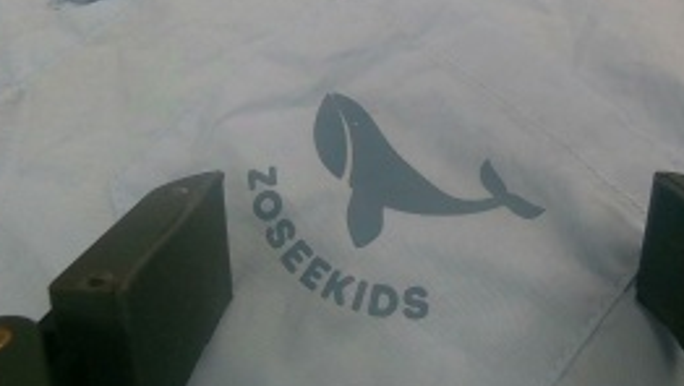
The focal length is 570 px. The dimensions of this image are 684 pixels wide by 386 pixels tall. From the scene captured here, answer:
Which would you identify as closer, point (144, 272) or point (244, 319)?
point (144, 272)

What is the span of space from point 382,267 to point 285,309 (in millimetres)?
18

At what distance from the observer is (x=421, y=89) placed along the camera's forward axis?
0.113 m

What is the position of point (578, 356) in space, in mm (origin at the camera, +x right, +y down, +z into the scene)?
(40, 27, 93)

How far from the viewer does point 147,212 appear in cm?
7.8

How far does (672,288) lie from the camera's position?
0.251 feet

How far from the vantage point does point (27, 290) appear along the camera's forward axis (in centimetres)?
10.3

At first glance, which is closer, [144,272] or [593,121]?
[144,272]

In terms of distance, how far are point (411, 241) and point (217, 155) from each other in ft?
0.136

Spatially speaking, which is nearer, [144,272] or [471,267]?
[144,272]

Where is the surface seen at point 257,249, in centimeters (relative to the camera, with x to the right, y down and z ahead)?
(-1.5, 1.0, 10.3)

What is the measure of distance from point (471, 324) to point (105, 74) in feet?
0.293

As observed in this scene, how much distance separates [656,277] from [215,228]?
0.066 metres

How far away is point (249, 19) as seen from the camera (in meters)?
0.127

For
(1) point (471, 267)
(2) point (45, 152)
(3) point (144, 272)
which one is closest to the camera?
(3) point (144, 272)

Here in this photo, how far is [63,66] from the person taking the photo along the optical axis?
0.403 feet

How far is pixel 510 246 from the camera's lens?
9.6 centimetres

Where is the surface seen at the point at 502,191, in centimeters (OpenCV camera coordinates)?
(2.9, 0.0, 10.1)

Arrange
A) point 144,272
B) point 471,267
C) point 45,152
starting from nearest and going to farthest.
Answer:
point 144,272, point 471,267, point 45,152

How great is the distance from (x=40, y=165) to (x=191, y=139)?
0.029 metres

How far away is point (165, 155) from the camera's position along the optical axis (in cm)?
11.3

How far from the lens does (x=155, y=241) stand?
7.0cm
